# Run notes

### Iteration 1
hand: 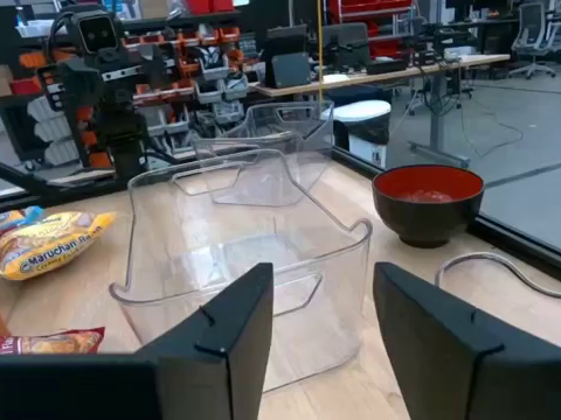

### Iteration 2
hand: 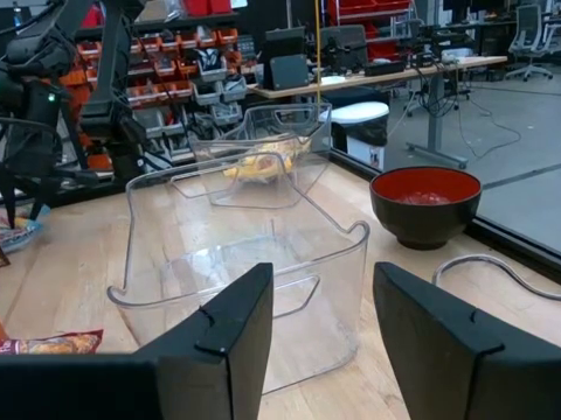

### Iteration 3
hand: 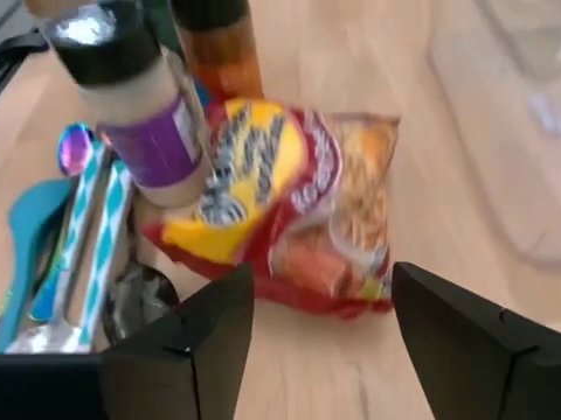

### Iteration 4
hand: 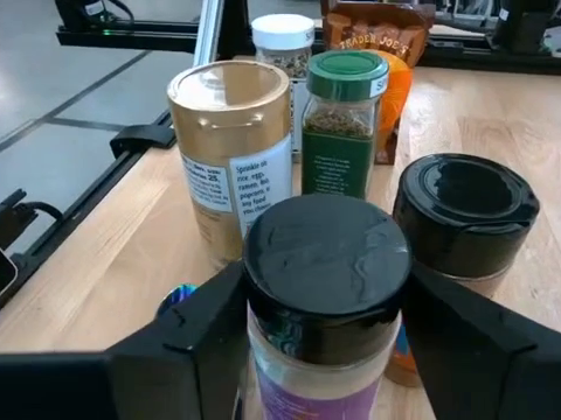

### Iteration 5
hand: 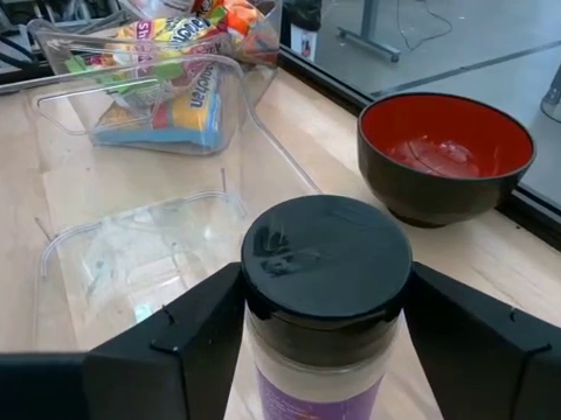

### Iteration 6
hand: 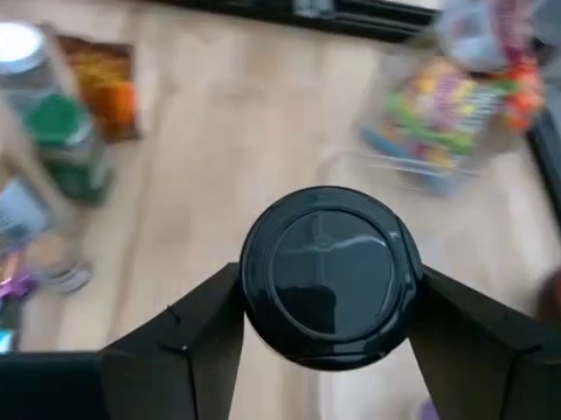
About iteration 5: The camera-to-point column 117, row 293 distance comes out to 0.25 metres.
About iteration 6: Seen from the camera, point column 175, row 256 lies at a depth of 0.36 metres.
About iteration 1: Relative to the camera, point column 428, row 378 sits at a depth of 0.07 metres.
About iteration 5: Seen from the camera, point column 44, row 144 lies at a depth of 0.38 metres.
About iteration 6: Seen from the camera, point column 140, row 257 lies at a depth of 0.36 metres.
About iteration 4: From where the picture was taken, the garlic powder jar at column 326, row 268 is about 0.09 metres away.
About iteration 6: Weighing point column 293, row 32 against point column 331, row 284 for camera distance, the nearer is point column 331, row 284.
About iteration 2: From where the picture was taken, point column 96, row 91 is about 0.66 metres away.
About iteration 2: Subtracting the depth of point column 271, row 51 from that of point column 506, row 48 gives 3.02 metres.
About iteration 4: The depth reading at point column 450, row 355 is 0.08 metres.
